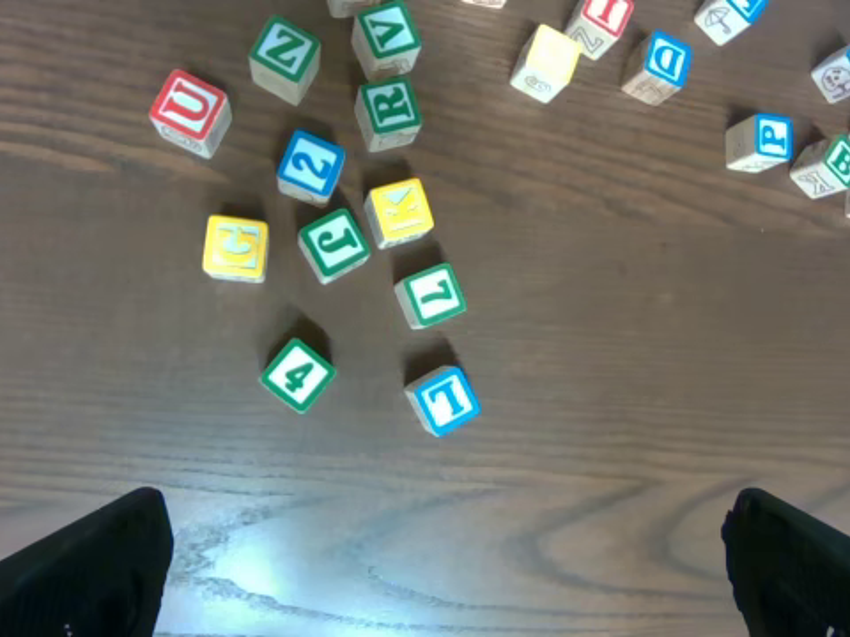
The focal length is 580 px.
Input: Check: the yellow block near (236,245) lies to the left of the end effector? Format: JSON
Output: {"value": true}
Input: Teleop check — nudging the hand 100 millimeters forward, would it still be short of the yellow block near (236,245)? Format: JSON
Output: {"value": true}
